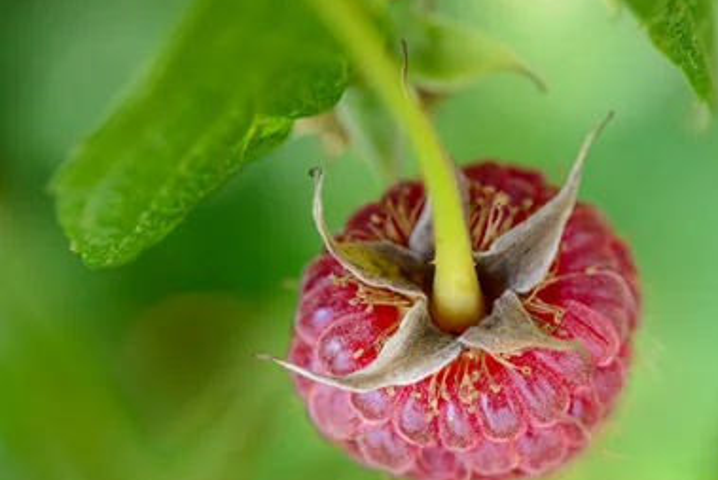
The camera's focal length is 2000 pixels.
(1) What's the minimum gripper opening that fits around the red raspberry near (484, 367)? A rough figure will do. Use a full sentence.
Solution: In reality, the red raspberry near (484, 367) is 0.02m wide.
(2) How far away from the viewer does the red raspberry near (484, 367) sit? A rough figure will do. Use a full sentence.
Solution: From the lens, the red raspberry near (484, 367) is about 0.11m away.
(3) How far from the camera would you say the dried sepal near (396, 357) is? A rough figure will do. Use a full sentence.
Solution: The depth at the dried sepal near (396, 357) is 0.10m.
